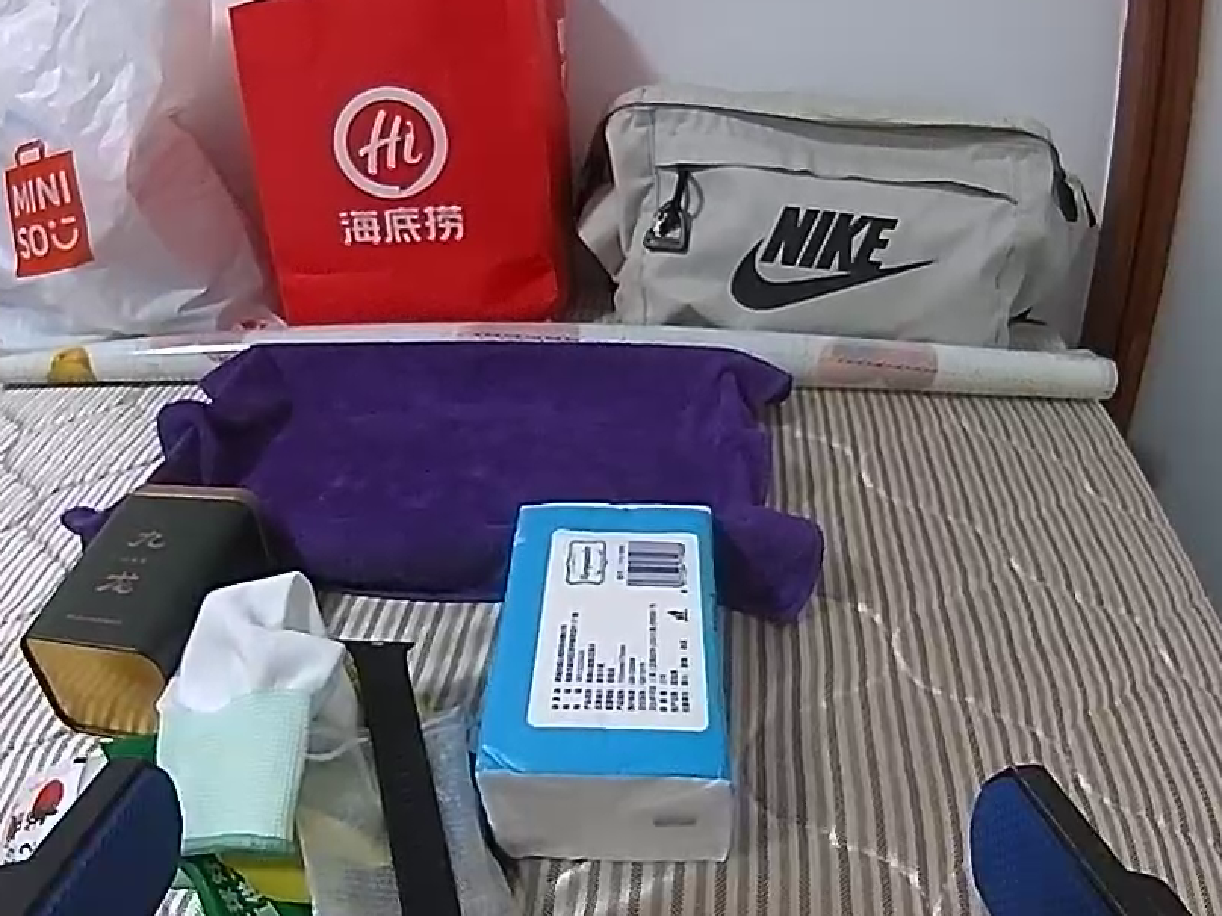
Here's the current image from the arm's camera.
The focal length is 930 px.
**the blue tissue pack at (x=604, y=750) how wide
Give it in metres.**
0.089 metres

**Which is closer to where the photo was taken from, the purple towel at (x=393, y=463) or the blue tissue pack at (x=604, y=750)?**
the blue tissue pack

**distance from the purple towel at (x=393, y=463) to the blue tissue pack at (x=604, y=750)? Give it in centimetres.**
30.1 centimetres

